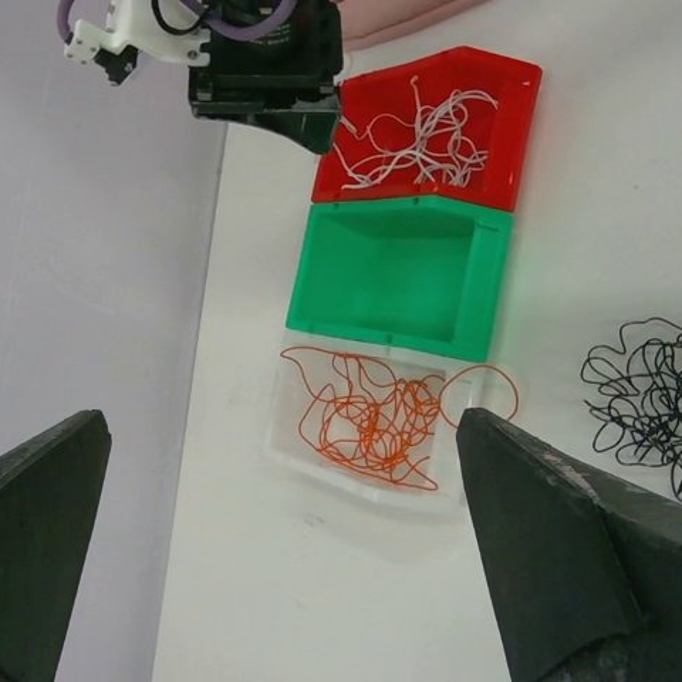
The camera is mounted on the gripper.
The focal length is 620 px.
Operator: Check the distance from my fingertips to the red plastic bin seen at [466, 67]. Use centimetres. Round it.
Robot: Around 44 centimeters, I'd say.
